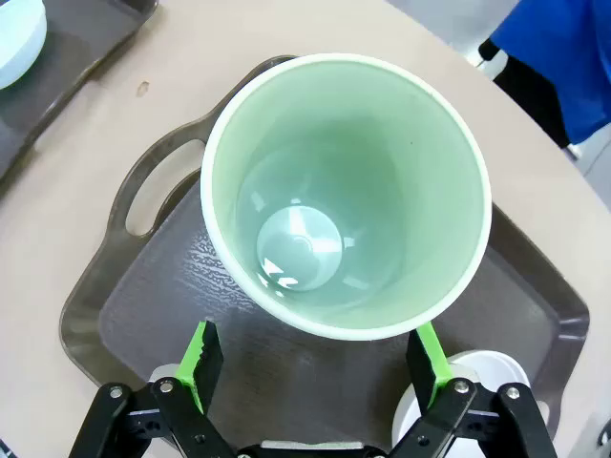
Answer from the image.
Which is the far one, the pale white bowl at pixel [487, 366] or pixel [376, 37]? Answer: Pixel [376, 37].
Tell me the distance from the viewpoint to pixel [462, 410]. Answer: Around 8.1cm.
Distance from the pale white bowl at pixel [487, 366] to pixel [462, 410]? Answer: Around 15.4cm.
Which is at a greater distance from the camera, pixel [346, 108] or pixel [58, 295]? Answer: Pixel [58, 295].
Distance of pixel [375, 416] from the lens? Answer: Around 24.1cm.
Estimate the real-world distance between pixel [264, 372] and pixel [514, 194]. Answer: Around 27.2cm.
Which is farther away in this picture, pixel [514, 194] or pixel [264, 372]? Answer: Pixel [514, 194].
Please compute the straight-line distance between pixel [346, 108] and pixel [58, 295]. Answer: Around 25.8cm.
